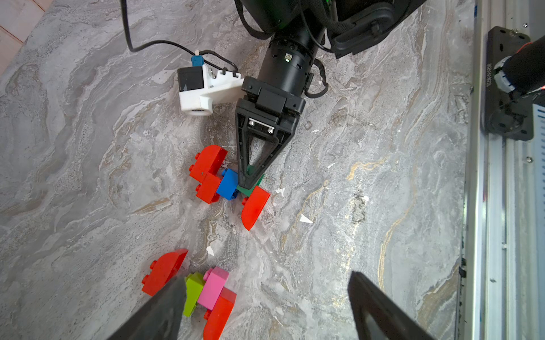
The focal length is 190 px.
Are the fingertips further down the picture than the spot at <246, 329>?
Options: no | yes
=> no
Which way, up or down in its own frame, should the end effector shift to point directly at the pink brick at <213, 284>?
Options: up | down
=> down
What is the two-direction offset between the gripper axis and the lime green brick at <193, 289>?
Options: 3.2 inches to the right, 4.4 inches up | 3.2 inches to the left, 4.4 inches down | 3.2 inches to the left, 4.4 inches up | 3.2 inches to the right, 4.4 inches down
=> 3.2 inches to the left, 4.4 inches down
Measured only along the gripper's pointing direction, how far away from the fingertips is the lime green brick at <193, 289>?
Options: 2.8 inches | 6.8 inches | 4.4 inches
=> 2.8 inches
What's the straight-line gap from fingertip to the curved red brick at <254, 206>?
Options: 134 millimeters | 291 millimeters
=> 134 millimeters
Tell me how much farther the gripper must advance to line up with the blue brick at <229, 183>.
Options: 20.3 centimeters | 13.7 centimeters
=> 13.7 centimeters
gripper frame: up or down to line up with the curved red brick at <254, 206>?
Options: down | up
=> down
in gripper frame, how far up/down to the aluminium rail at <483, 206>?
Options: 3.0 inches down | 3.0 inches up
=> 3.0 inches down
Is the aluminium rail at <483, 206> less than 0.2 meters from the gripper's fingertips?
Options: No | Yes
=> No
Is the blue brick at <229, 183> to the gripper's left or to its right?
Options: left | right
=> left
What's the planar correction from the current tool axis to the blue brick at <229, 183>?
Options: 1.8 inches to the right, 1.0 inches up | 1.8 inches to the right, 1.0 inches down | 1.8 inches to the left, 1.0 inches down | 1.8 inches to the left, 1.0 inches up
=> 1.8 inches to the left, 1.0 inches down
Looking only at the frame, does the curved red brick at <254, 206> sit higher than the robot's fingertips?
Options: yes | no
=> yes
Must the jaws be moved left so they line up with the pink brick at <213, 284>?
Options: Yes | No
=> Yes
